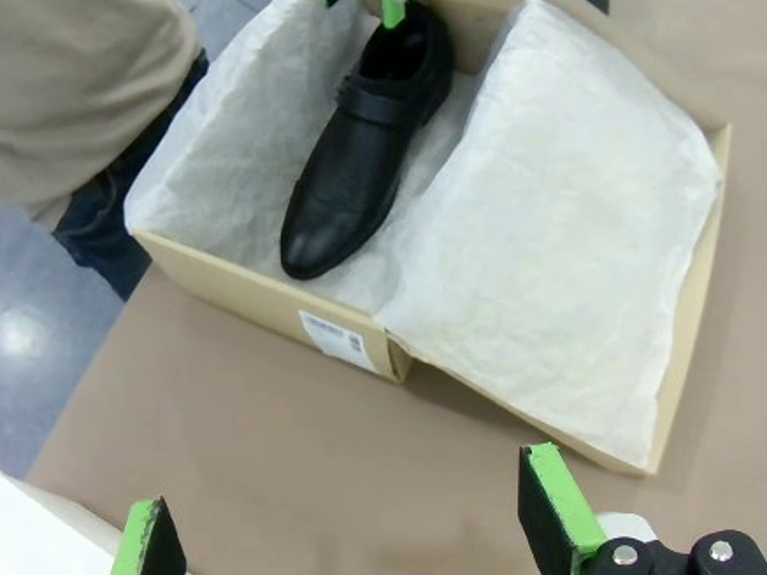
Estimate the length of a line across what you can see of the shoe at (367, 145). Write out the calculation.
True size ≈ 7.2 cm
Endpoints: (327, 126), (403, 163)
Apparent size = √((403 − 327)² + (163 − 126)²) = 85 px
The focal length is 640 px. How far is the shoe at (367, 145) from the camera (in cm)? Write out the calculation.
Depth = focal length × true size ÷ apparent size = 640 × 7.2 ÷ 85 = 54.2 cm
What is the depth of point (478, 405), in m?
0.475
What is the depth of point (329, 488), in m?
0.475
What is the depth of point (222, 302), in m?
0.537
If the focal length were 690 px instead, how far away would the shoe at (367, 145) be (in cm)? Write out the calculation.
Depth = focal length × true size ÷ apparent size = 690 × 7.2 ÷ 85 = 58.4 cm
